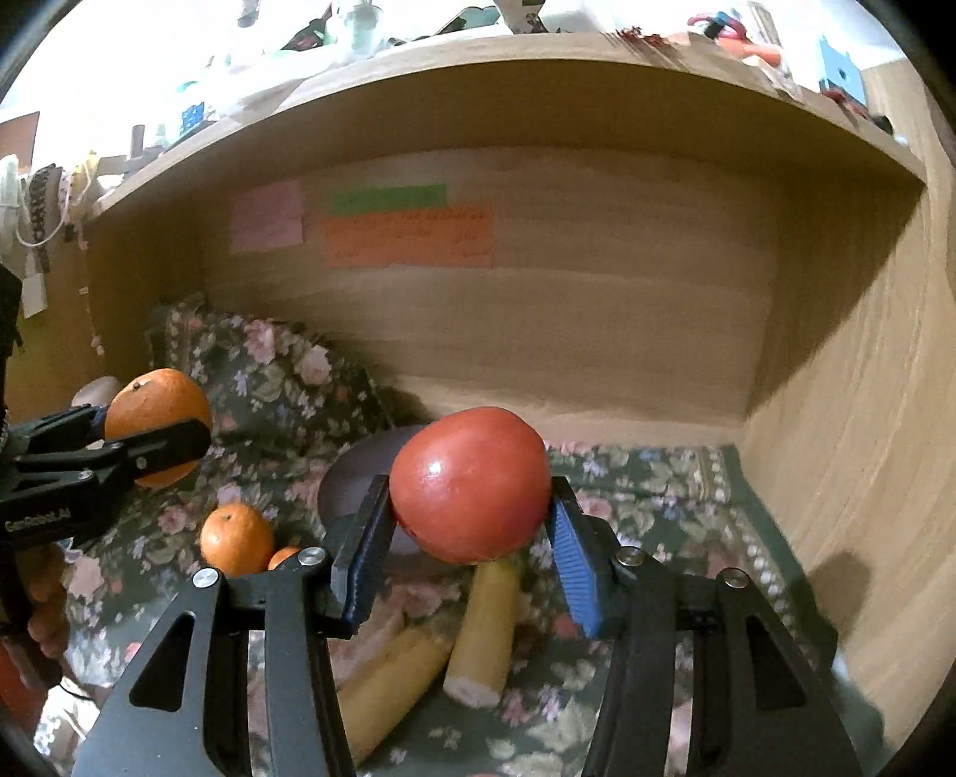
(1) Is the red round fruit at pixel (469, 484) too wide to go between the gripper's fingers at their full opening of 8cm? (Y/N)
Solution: N
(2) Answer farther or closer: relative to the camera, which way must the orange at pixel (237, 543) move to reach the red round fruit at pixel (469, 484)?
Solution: closer
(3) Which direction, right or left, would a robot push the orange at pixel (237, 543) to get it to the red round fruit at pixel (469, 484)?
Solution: right
